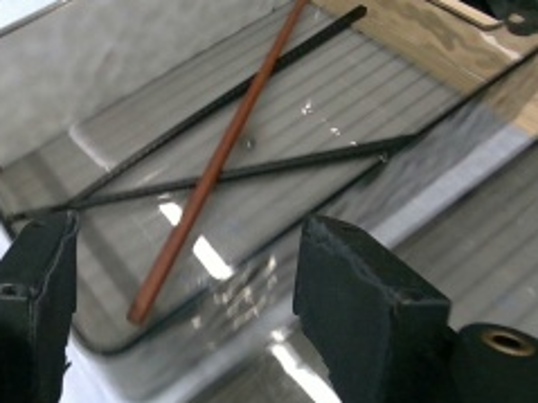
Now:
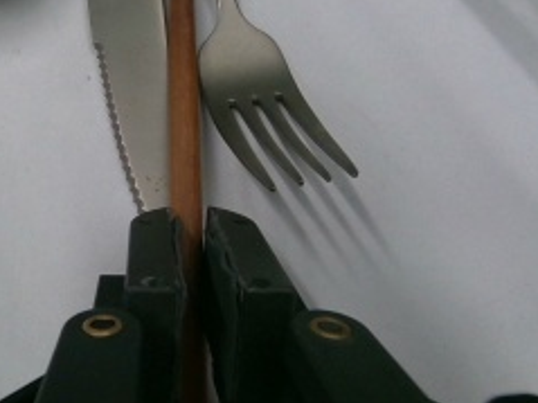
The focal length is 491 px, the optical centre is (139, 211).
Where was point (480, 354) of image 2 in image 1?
out of view
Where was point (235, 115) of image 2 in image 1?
out of view
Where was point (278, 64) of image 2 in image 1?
out of view
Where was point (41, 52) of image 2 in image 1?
out of view
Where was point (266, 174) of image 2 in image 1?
out of view
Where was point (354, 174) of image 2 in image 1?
out of view
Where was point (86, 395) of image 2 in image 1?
on the gripper
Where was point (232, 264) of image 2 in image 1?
on the gripper
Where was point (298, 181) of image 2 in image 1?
out of view
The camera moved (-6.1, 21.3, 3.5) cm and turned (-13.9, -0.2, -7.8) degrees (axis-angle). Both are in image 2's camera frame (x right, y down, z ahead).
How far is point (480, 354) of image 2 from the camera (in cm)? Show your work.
Same point in image 1: out of view, so can't triangulate
Depth by eye ≈ 10.4 cm
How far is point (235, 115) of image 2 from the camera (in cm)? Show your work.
Same point in image 1: out of view, so can't triangulate
Depth by eye ≈ 12.5 cm
